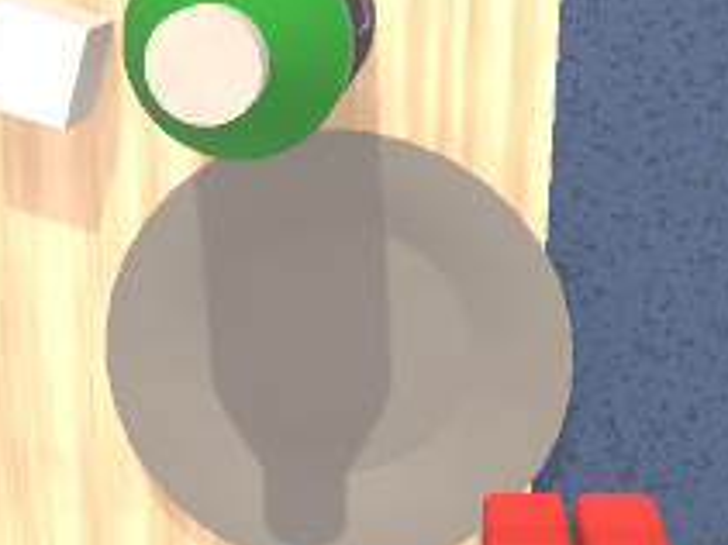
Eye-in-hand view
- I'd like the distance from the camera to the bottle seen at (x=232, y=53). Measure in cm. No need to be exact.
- 34 centimeters
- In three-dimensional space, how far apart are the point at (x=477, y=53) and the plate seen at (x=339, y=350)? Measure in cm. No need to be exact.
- 13 centimeters
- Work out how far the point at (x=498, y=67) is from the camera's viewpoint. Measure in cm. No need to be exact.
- 49 centimeters
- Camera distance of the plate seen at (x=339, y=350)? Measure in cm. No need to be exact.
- 52 centimeters
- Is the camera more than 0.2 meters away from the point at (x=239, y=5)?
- yes
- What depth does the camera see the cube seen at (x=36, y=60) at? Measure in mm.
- 463 millimeters
